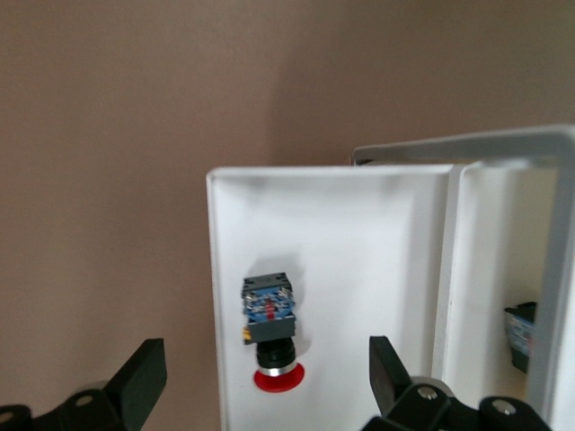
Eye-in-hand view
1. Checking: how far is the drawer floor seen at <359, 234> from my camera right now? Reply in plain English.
About 0.253 m.
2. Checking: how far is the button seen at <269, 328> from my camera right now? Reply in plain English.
About 0.233 m.
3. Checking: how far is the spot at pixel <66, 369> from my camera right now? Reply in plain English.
About 0.413 m.
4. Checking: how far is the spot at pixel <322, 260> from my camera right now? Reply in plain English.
About 0.252 m.
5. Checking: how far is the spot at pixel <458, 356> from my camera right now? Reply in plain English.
About 0.255 m.
